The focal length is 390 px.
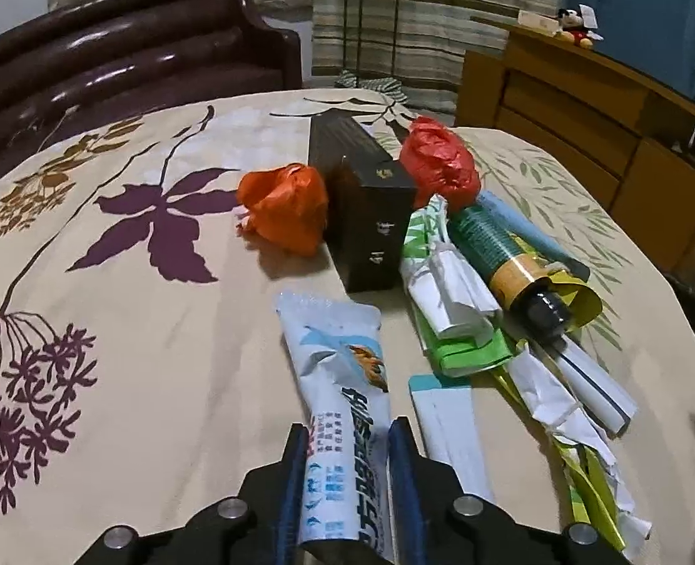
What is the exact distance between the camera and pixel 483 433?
0.124 meters

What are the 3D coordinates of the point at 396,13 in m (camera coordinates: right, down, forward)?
(0.253, -1.475, 1.695)

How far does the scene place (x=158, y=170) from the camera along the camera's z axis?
0.874 feet

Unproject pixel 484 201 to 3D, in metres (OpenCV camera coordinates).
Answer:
(0.081, -0.051, 0.217)

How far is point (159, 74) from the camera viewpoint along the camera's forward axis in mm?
1586

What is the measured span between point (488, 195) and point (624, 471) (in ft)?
0.552

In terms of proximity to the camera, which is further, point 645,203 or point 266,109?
point 645,203

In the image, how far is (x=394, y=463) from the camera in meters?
0.092

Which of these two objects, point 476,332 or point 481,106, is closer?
point 476,332

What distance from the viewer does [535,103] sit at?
1.320 meters

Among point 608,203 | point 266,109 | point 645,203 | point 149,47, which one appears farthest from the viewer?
point 149,47

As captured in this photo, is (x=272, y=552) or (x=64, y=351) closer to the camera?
(x=272, y=552)

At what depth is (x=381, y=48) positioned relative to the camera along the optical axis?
1.866 metres

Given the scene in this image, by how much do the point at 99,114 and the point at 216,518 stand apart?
1820 mm

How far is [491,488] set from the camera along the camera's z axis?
0.349ft

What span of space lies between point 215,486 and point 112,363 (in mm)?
74

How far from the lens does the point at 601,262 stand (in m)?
0.201

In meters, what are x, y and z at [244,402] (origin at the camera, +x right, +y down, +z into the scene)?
(-0.037, 0.042, 0.130)

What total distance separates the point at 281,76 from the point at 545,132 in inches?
47.30

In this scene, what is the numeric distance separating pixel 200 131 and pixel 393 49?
1948 millimetres

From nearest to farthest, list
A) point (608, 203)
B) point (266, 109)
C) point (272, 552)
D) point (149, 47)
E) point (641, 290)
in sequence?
1. point (272, 552)
2. point (641, 290)
3. point (266, 109)
4. point (608, 203)
5. point (149, 47)

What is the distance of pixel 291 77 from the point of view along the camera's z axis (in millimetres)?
1675
